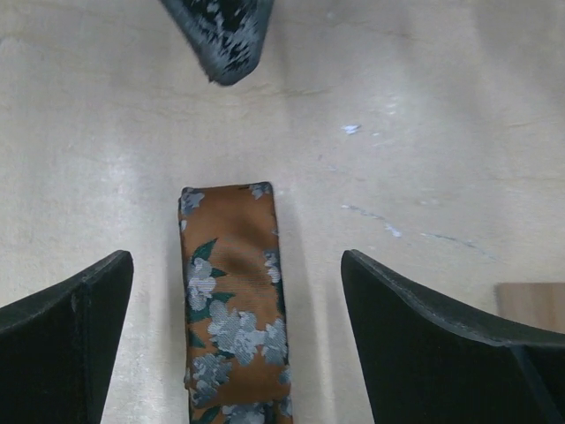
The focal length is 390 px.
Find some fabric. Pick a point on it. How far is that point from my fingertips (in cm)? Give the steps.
Where the fingertips would meet: at (236, 257), depth ≈ 15.0 cm
Fabric: at (237, 380), depth ≈ 13.2 cm
Ahead = object depth - fingertip depth = 13.2 - 15.0 = -1.8 cm
Right of the fingertips ≈ 0.1 cm
Down from the fingertips ≈ 4.1 cm
Distance = √(ahead² + right² + down²) = √((-1.8)² + 0.1² + 4.1²) = 4.5 cm
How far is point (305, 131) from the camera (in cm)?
19.2
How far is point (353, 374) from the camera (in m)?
0.173
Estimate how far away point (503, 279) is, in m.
0.177
